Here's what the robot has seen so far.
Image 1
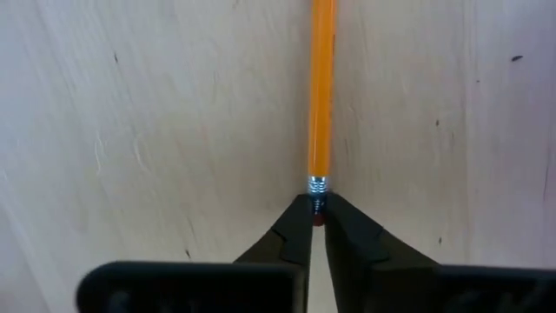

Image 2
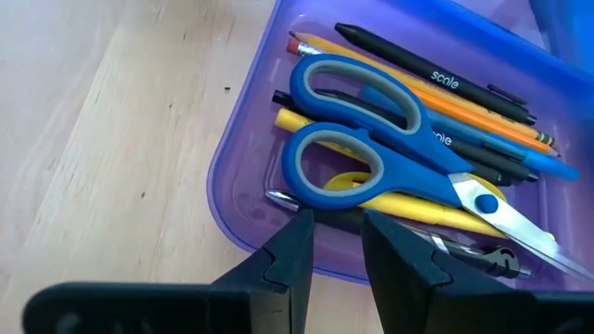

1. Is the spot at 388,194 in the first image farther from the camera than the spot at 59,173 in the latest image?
no
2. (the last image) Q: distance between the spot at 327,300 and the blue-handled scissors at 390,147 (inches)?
3
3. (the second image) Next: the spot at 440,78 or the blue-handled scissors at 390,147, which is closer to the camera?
blue-handled scissors at 390,147
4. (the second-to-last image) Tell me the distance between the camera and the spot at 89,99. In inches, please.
3
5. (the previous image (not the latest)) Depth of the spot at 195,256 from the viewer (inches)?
4
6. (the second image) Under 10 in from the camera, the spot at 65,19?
yes
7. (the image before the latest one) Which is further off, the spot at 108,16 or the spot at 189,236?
spot at 189,236
